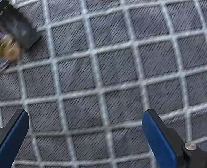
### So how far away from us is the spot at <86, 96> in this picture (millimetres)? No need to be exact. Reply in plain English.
Somewhere near 172 mm.

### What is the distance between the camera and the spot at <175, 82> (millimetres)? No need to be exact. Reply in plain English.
It's 164 mm away.

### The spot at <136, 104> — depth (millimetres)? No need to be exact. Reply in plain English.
Depth: 168 mm.

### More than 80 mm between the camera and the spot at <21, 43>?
yes

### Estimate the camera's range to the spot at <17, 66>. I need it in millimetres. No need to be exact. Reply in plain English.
Somewhere near 177 mm.

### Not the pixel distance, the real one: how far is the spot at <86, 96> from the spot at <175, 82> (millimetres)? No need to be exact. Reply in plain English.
I get 92 mm.

